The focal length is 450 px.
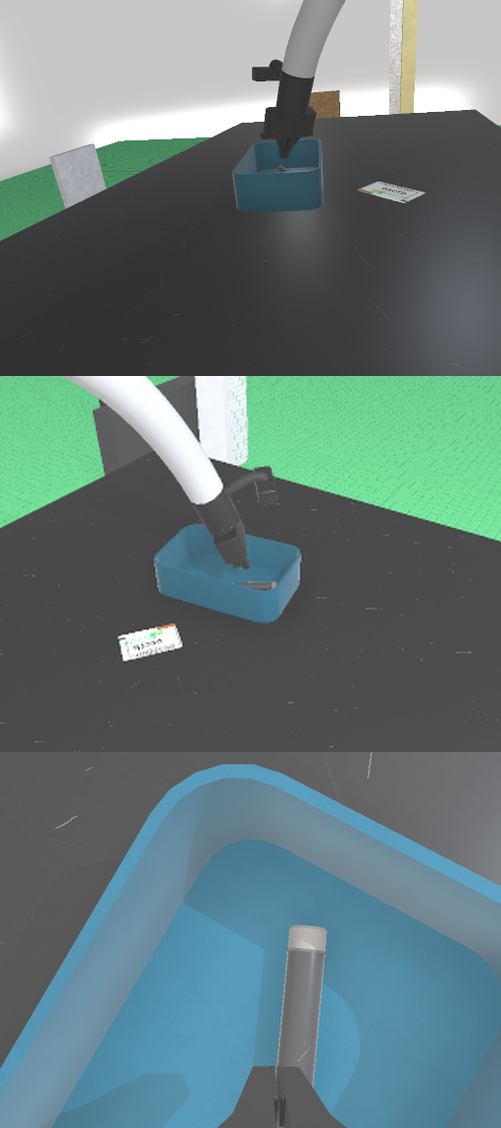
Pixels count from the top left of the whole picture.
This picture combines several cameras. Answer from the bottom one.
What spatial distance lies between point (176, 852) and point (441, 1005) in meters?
0.11

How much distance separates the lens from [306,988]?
0.16 metres

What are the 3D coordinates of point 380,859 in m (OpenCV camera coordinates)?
(0.038, -0.024, 0.132)

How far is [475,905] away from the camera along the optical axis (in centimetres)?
12.5

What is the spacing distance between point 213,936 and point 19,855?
0.09 m

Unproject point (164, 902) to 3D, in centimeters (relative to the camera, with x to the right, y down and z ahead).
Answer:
(-3.1, -1.3, 16.0)

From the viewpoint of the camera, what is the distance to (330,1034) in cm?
17.2

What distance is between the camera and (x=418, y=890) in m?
0.14

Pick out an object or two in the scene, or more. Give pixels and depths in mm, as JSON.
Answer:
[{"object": "marker", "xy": [301, 1005], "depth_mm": 159}, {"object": "bin", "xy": [206, 991], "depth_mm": 177}]

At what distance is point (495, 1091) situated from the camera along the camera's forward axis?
0.15 meters

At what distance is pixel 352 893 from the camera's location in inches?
6.88

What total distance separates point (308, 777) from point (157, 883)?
8.2 centimetres

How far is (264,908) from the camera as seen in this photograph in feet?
0.58

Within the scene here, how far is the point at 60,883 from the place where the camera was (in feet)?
0.62
